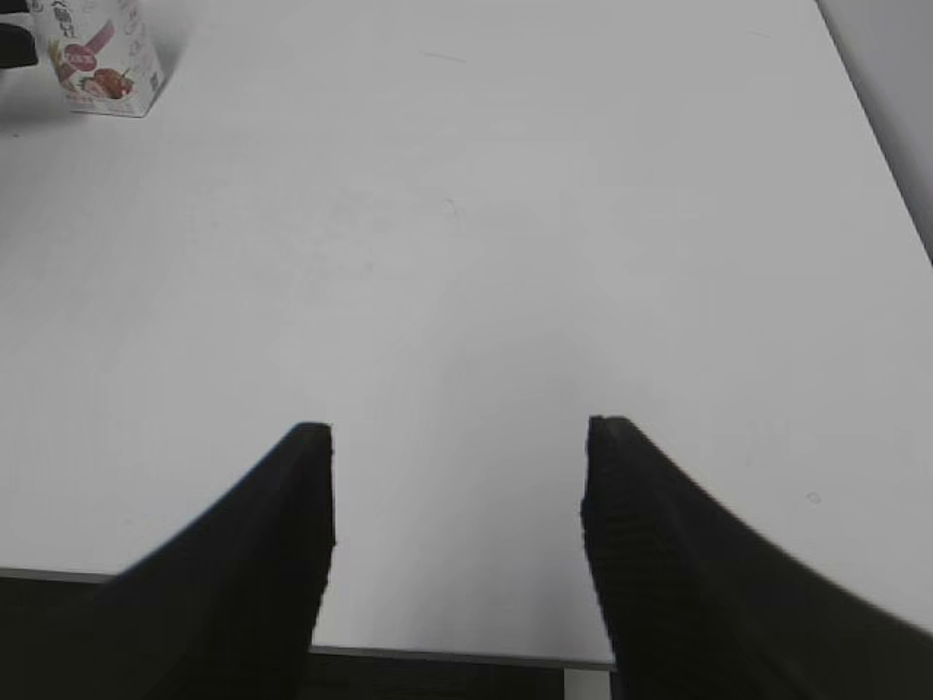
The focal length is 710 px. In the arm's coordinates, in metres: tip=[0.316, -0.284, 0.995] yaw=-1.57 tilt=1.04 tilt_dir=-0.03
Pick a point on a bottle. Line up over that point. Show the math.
Bottle: pixel (102, 59)
Where the gripper would land: (431, 688)
Error right in the image ~ -0.206 m
Error up in the image ~ 0.345 m
Image right, in the arm's axes = (cos(yaw), sin(yaw)) = (cos(-1.57), sin(-1.57)) = (0.001, -1.000)
Image up, in the arm's axes = (-sin(yaw), cos(yaw)) = (1.000, 0.001)
Move = error right * image right + error up * image up = -0.206 * (0.001, -1.000) + 0.345 * (1.000, 0.001) = (0.345, 0.206) m
Goal = tip + move = (0.316, -0.284) + (0.345, 0.206) = (0.661, -0.078) m
Length of the move = sqrt(0.345**2 + 0.206**2) = 0.402 m
Lined up before moving (within 0.02 m)? 0.402 >= 0.02, so no
